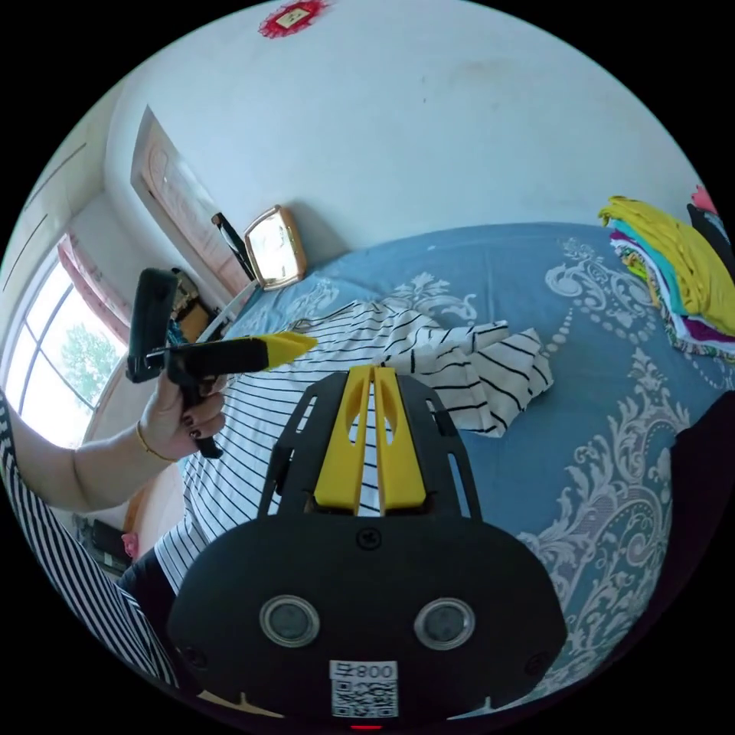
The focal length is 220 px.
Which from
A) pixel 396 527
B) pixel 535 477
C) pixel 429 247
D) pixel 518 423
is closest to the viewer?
pixel 396 527

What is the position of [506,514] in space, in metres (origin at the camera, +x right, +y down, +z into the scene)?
(0.136, 0.137, 0.157)

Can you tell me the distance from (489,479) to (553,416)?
104 mm

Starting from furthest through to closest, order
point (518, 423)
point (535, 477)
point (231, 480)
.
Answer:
point (231, 480)
point (518, 423)
point (535, 477)

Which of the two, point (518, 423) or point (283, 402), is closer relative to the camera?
point (518, 423)

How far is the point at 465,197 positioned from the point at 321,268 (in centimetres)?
64.9

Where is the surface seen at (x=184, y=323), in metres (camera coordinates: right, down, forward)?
(-2.020, -0.563, 1.828)

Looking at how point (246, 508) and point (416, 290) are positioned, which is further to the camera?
point (416, 290)

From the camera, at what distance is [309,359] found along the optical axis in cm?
46.7

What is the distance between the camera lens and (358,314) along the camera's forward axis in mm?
478

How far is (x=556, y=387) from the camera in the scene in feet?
0.670

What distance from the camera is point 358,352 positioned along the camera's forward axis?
406mm

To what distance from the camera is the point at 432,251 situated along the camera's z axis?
54.3 centimetres

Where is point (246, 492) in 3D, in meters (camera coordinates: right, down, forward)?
(-0.210, 0.205, 0.305)

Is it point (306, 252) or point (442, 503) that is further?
point (306, 252)

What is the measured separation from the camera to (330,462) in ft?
0.228

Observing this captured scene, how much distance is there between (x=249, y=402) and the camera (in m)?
0.471

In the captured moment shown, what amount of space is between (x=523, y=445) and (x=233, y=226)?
5.139 ft

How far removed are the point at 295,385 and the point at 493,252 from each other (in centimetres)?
56.1

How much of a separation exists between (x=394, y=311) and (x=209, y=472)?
1.788ft

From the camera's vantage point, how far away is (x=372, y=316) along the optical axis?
0.447m

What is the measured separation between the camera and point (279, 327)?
26.98 inches

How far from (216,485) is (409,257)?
75.8 centimetres
